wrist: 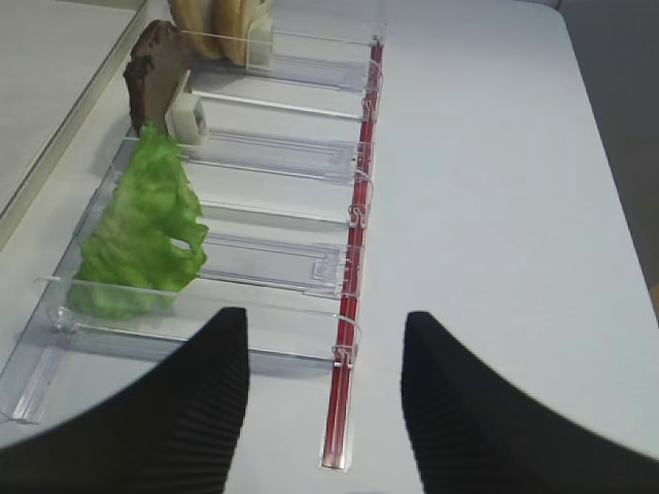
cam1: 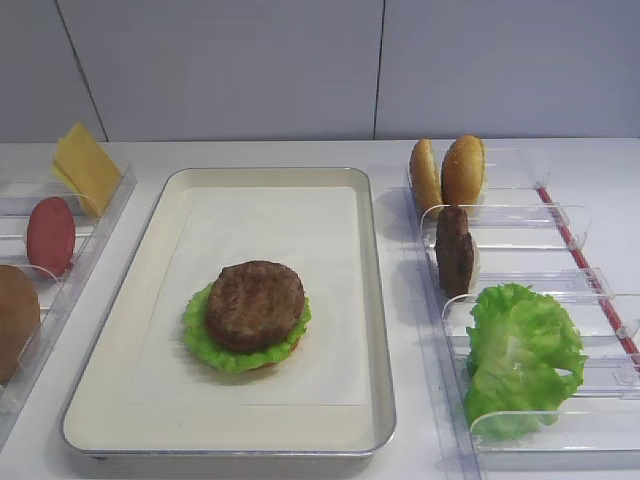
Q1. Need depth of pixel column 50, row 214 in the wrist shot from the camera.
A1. 13.9 in

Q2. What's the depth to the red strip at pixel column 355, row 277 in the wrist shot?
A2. 13.1 in

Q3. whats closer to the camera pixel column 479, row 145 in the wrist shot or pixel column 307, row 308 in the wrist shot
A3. pixel column 307, row 308 in the wrist shot

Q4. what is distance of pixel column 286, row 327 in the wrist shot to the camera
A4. 12.2 in

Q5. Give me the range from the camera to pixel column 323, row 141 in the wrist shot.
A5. 16.2 in

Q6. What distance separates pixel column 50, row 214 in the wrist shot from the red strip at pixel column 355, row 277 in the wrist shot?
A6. 8.5 in

